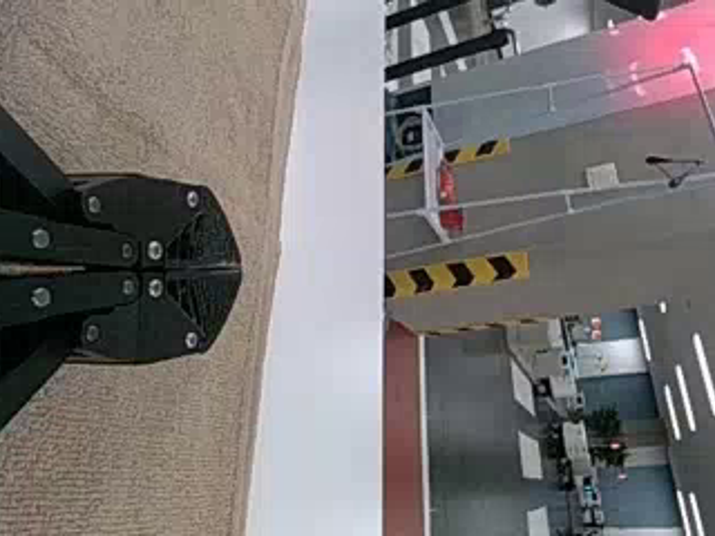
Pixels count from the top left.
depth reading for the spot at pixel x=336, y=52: 0.47 m.
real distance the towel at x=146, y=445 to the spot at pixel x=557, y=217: 1.97 m.
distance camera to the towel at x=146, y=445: 0.20 m.
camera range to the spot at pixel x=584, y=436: 9.53 m.
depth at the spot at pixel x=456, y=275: 2.19 m.
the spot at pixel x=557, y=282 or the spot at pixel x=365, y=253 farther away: The spot at pixel x=557, y=282.
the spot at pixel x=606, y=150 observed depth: 2.05 m.
